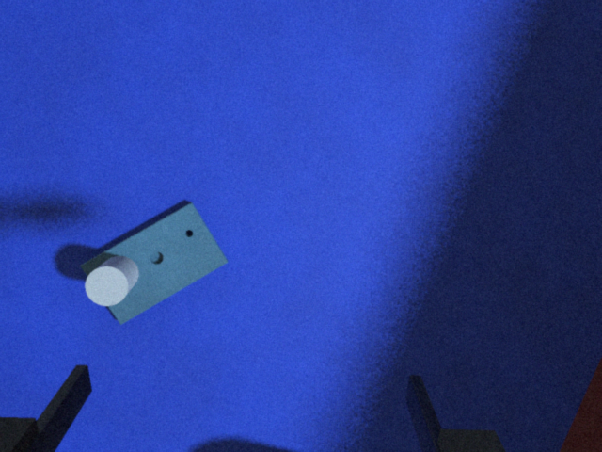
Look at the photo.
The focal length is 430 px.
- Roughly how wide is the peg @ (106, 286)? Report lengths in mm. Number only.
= 24
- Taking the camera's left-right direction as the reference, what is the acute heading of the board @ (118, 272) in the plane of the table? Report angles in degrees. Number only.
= 29
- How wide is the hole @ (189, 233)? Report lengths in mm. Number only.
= 5
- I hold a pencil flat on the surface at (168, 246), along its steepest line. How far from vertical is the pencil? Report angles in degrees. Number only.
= 90
